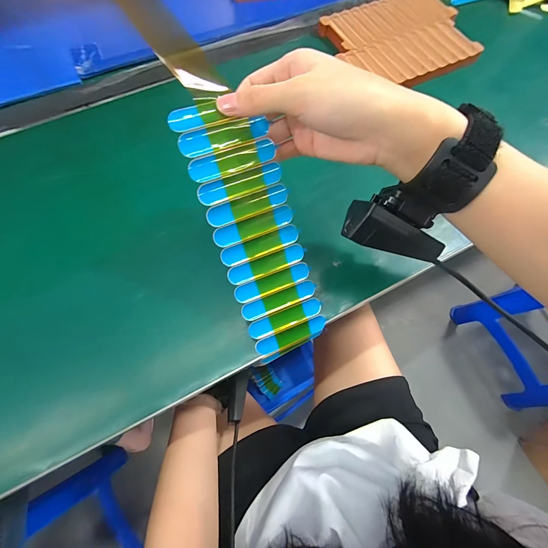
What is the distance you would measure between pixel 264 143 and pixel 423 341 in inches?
38.00

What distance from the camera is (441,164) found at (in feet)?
0.527

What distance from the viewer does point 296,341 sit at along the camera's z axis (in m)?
0.236

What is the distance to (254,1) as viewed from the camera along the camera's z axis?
408 mm

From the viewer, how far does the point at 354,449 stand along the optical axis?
13.63 inches

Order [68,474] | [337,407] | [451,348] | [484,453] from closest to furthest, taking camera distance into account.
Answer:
[337,407]
[68,474]
[484,453]
[451,348]

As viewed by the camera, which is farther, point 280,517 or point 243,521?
point 243,521

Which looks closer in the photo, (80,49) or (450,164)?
(450,164)

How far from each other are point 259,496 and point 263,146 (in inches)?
15.56

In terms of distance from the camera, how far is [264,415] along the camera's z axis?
0.464 m

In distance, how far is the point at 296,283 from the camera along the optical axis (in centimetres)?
23.0

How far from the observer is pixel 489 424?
0.881 m

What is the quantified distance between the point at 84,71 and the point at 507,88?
1.763ft

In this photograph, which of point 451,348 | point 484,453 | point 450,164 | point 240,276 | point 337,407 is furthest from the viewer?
point 451,348

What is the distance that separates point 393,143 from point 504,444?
108.6cm

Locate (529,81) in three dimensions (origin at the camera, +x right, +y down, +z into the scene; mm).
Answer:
(324, -244, 357)

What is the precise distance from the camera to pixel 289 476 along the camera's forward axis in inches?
13.04

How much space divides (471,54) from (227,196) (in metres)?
0.397

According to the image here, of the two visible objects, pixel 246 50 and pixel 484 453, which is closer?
pixel 246 50

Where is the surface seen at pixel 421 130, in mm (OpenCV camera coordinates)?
(84, -82, 161)

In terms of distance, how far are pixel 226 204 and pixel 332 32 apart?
0.342 m

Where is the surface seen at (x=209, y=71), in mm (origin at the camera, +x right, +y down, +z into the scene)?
(-80, -251, 350)

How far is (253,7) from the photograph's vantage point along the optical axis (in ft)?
1.337
